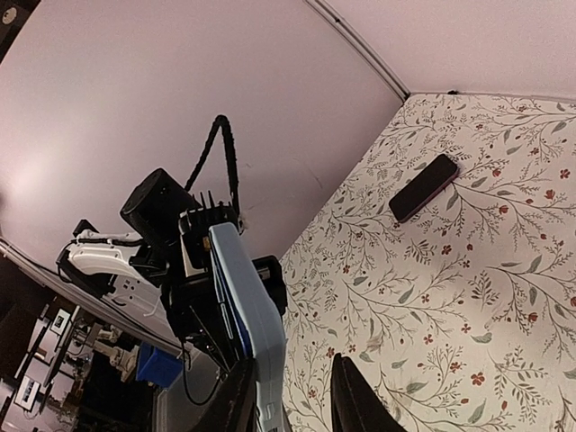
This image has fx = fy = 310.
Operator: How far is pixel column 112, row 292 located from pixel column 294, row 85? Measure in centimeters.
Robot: 61.7 cm.
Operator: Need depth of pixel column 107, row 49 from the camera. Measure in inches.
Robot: 22.0 in.
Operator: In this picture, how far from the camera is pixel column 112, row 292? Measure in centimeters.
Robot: 46.7 cm.
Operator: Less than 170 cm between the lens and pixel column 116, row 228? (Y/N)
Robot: Y.
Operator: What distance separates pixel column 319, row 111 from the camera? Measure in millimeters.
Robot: 759 mm.
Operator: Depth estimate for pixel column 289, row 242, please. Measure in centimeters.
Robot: 85.0 cm.
